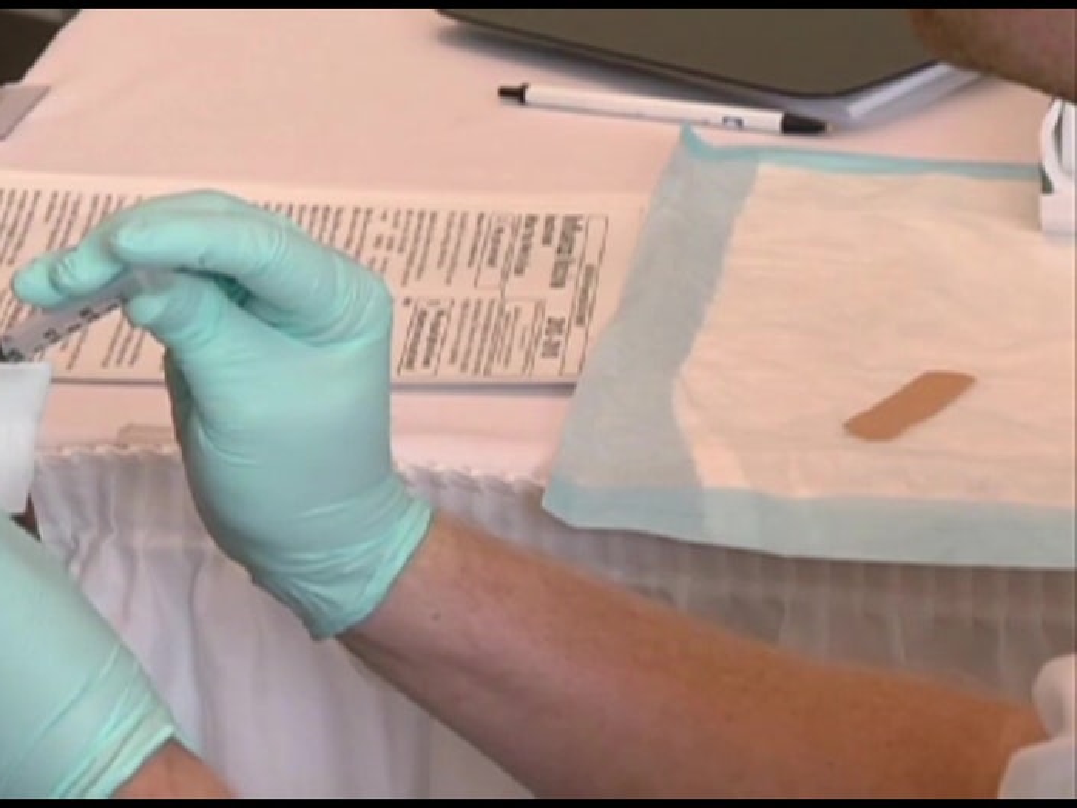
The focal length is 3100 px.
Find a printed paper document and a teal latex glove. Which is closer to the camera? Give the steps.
Printed paper document: at (420, 250), depth ≈ 129.5 cm
Teal latex glove: at (267, 392), depth ≈ 106.3 cm
Depths: 106.3 < 129.5
Answer: teal latex glove
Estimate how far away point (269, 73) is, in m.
1.477
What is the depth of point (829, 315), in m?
1.239
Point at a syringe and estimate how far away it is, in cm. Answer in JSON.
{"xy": [57, 323], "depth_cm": 105.7}
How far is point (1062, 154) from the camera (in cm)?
131.2
